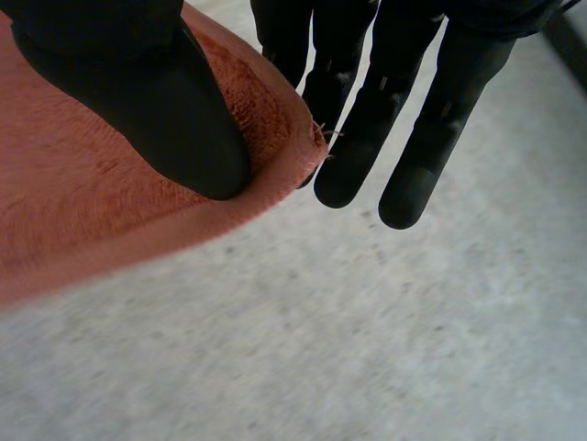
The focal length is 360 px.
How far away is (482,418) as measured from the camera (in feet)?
2.137

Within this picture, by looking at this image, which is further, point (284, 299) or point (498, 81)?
point (498, 81)

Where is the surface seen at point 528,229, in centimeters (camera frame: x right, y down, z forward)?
(55.7, 2.7, 83.6)

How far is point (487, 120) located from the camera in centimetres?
88.1

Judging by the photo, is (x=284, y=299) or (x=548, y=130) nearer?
(x=284, y=299)

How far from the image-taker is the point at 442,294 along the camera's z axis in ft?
2.256

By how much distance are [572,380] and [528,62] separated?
0.834 metres

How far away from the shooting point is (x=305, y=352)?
554 mm

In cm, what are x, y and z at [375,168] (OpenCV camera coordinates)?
(16.6, -9.5, 70.4)

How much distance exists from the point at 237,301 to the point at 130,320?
0.477 feet

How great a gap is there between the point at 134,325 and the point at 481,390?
2.041ft

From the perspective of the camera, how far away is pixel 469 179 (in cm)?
80.1

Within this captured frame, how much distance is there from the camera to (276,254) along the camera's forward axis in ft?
1.895

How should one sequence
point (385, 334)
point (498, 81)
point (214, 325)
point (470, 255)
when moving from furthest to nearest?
1. point (498, 81)
2. point (470, 255)
3. point (385, 334)
4. point (214, 325)

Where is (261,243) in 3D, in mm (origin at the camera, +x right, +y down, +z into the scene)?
(-45, 40, 573)

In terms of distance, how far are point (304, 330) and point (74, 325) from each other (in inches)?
12.48

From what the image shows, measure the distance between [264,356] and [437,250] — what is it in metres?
0.402

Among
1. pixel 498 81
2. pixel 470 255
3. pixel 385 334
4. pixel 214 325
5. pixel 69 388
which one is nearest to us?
pixel 69 388

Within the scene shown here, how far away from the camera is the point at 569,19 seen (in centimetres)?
106.6

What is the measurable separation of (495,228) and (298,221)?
0.478 meters

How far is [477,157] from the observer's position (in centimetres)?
83.2

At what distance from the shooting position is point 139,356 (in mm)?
467
